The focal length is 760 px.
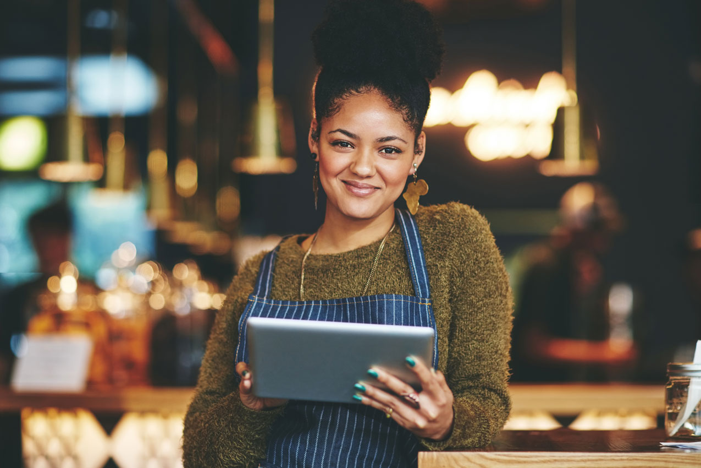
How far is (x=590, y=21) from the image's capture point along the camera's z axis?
6.39 meters

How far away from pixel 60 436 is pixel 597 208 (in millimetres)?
3602

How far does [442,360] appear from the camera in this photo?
143cm

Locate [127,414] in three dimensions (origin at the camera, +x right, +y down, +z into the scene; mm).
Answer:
(-818, 663, 2783)

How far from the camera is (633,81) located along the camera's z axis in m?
6.31

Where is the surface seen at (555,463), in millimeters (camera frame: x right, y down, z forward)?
(326, 364, 1205)

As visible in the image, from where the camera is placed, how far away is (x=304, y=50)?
22.1 feet

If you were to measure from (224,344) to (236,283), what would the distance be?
136 millimetres

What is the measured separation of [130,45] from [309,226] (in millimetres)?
2720

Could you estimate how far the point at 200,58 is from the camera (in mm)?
7465

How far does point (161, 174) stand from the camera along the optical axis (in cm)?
482

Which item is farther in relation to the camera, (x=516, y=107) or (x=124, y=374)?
(x=516, y=107)

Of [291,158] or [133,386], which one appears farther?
[291,158]

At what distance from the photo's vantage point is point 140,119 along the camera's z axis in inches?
305

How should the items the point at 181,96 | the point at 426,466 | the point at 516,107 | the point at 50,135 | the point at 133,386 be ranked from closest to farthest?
the point at 426,466
the point at 133,386
the point at 50,135
the point at 516,107
the point at 181,96

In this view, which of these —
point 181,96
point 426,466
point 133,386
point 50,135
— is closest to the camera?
point 426,466

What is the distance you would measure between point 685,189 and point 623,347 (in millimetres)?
2145

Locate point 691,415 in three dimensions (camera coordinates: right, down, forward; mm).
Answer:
(591, 315, 1312)

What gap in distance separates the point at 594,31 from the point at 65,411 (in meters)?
5.28

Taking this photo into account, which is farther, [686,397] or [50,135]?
[50,135]

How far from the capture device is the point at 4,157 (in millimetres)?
7352

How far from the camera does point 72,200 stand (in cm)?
782

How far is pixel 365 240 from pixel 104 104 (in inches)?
259
